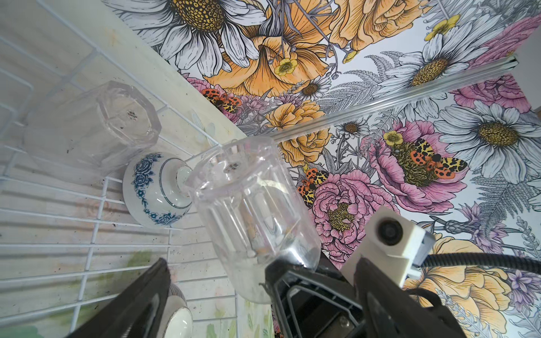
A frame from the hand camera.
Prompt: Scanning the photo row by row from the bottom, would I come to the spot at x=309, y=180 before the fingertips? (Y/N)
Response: N

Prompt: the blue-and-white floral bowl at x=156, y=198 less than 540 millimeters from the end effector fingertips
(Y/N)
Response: Y

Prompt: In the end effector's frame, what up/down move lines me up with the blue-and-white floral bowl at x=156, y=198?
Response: 67 millimeters down

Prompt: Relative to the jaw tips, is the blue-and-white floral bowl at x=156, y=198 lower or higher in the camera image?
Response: higher

